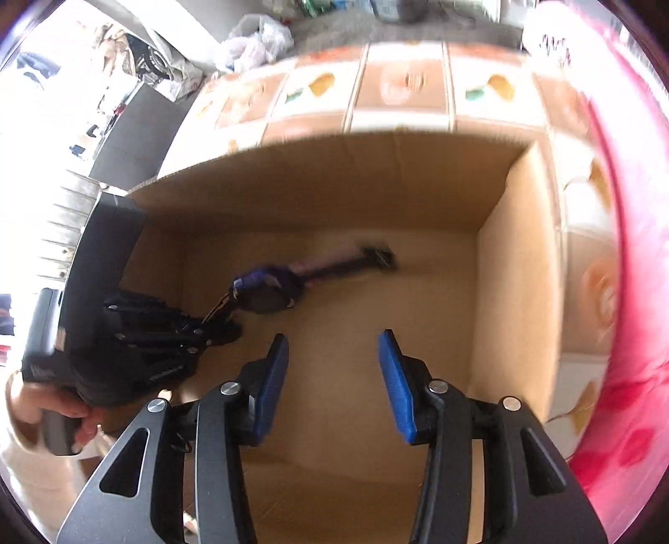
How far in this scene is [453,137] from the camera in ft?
0.27

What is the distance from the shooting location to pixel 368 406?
6.49 inches

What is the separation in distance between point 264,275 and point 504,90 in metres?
0.27

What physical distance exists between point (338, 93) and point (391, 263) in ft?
0.66

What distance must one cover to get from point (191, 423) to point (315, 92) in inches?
12.16

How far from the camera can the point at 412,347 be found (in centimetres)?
16.1

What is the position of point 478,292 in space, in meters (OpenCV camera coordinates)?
(0.098, 0.011, 0.151)

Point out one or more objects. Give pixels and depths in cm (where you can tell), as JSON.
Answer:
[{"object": "white plastic bag", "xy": [255, 40]}, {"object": "pink flowered bedcover", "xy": [627, 293]}, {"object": "watch", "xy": [267, 286], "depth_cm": 15.5}, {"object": "dark cabinet", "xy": [126, 138]}, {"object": "open cardboard box", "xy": [518, 260]}]

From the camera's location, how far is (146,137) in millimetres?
942

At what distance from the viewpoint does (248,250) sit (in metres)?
0.21

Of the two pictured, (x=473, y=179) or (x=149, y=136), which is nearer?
(x=473, y=179)

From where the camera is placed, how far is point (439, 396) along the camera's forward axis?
71 millimetres

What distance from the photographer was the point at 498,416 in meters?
0.06

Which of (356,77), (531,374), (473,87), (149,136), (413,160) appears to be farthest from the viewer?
(149,136)

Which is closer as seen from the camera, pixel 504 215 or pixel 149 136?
pixel 504 215

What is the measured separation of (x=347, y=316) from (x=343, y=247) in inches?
1.98

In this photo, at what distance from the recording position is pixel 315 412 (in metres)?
0.18

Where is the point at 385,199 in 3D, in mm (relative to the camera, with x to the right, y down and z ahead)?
(31, -44, 140)
